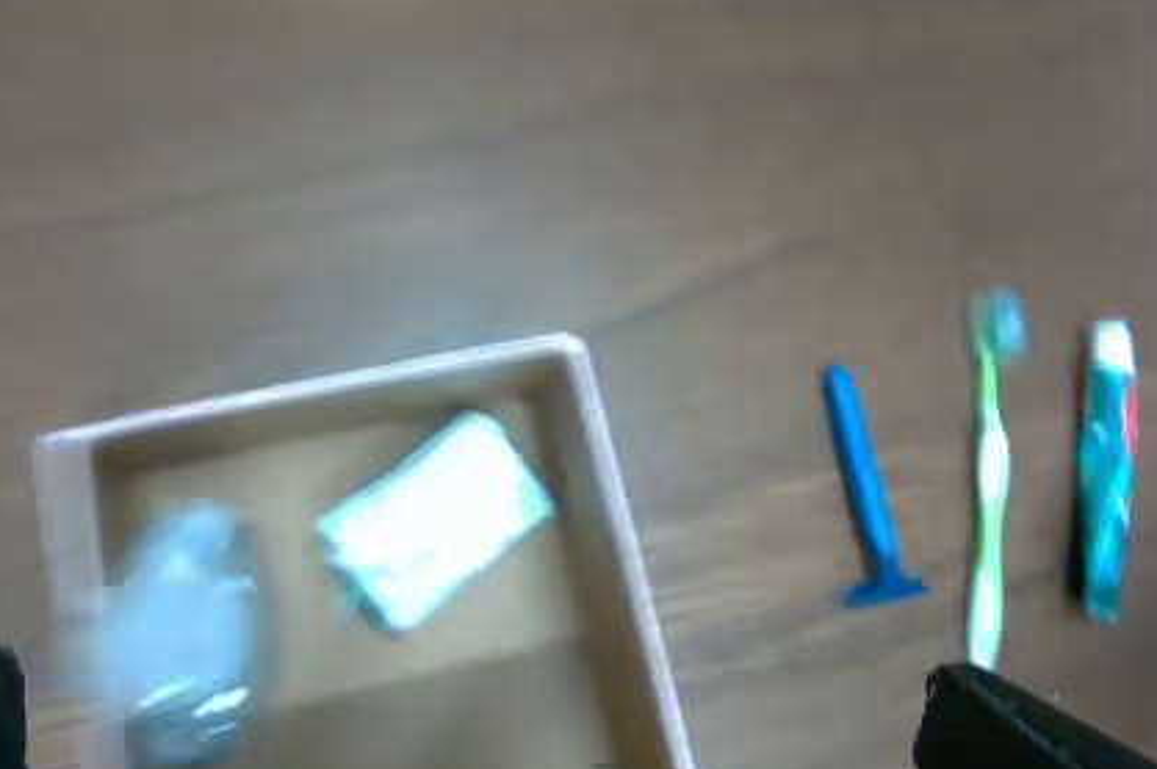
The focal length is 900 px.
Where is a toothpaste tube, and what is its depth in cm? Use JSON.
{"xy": [1108, 394], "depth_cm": 45.1}
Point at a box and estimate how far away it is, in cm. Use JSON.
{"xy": [463, 745], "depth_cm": 39.2}
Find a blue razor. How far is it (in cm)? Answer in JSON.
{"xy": [895, 585], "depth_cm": 43.1}
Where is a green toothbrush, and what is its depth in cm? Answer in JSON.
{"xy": [997, 322], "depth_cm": 47.3}
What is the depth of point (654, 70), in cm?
48.4
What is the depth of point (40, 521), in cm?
39.3
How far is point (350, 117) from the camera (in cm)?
45.7
